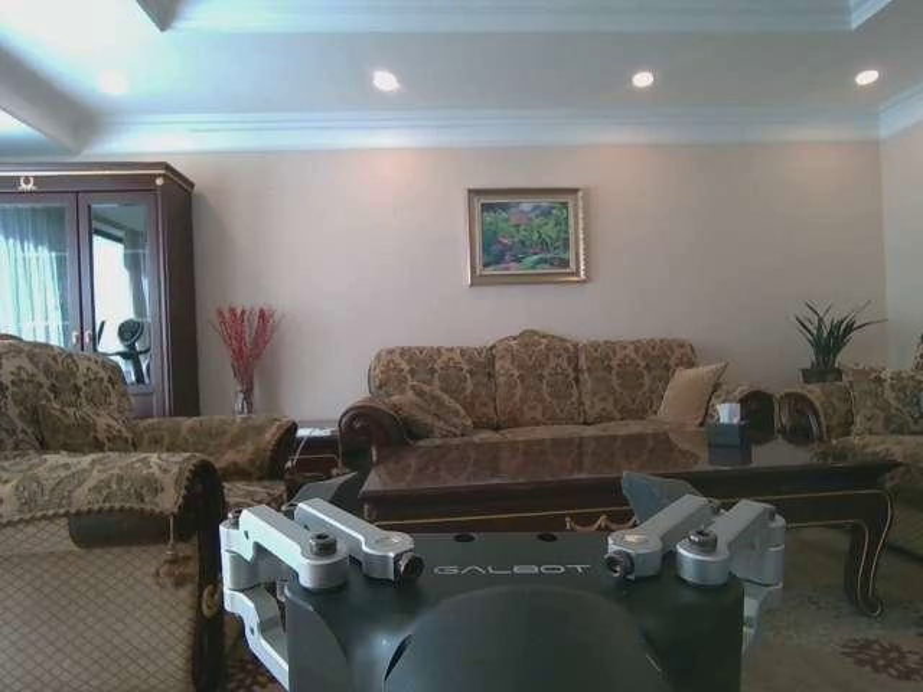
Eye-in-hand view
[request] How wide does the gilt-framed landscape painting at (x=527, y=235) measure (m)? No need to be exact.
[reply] roughly 0.7m
